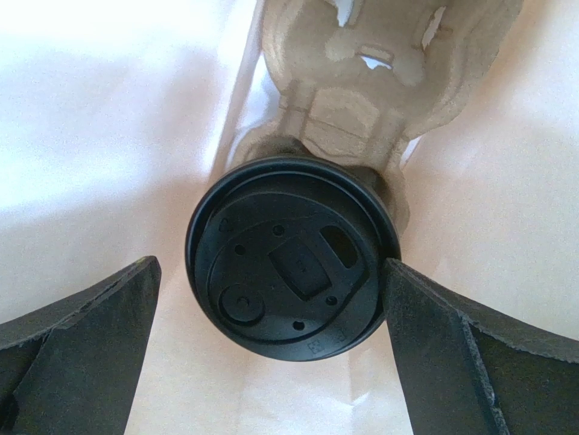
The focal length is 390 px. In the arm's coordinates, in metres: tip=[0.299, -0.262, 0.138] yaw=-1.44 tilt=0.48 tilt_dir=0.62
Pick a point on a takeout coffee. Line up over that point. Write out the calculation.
Takeout coffee: at (294, 272)
Going straight down, the gripper lands at: (273, 266)
Error right in the image ≈ 0.008 m
Error up in the image ≈ -0.002 m
Image right, in the arm's axes = (cos(yaw), sin(yaw)) = (cos(-1.44), sin(-1.44)) = (0.130, -0.991)
Image up, in the arm's axes = (-sin(yaw), cos(yaw)) = (0.991, 0.130)
Move = error right × image right + error up × image up = 0.008 × (0.130, -0.991) + (-0.002) × (0.991, 0.130) = (-0.001, -0.008) m
New position = tip + move = (0.299, -0.262) + (-0.001, -0.008) = (0.298, -0.270) m
Length of the move = √((-0.001)² + (-0.008)²) = 0.008 m
Lined up before moving (within 0.02 m)? 0.008 < 0.02, so yes
